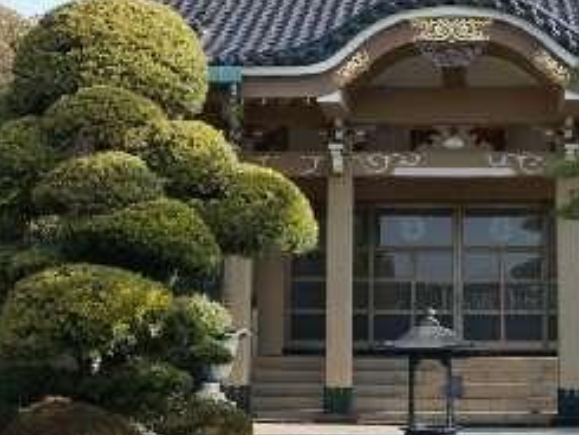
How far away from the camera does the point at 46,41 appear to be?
46.0ft

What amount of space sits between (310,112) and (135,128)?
14.4 ft

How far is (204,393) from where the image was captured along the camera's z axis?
14658 millimetres

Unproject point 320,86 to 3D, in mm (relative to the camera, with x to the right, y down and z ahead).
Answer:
(387, -1658, 16190)

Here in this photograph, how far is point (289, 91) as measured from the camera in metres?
16.4

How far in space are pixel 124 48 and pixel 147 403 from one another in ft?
12.3

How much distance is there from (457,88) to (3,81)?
19.8ft

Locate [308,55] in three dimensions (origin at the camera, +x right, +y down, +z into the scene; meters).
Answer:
(0.24, -2.05, 16.20)

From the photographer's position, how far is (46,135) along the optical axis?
44.2 ft

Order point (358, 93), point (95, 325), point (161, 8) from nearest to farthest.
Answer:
1. point (95, 325)
2. point (161, 8)
3. point (358, 93)

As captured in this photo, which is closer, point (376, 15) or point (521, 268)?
point (376, 15)

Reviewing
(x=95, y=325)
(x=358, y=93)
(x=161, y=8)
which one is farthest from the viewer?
(x=358, y=93)

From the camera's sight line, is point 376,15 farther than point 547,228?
No

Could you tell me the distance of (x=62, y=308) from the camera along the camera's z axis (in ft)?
39.3

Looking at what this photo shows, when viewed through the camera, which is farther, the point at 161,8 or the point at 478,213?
the point at 478,213

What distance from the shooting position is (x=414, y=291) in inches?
753

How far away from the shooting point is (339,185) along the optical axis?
55.5 ft

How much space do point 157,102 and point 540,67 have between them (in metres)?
4.99

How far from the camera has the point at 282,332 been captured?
62.3 ft

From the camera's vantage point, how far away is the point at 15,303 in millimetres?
12158

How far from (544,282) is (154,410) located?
25.3 feet

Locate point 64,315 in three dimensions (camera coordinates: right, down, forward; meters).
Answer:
(-2.02, 0.87, 11.95)

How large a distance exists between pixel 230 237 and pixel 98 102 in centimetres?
194
